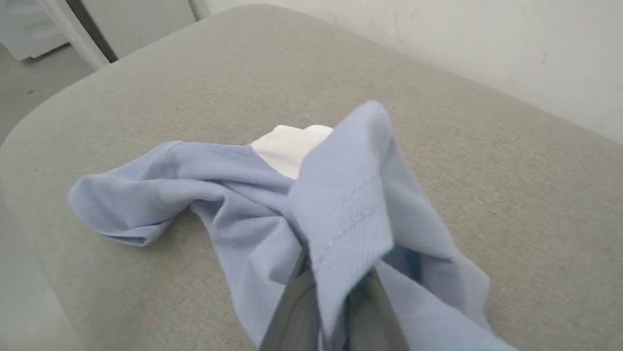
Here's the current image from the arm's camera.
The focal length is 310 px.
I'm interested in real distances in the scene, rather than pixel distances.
distance from point (265, 93) to point (507, 106) is roughly 27.7 cm
When point (265, 93) and point (579, 239) are compared by camera distance, the farther is point (265, 93).
Along the camera's viewing axis, point (14, 207) is 34.2 cm out.
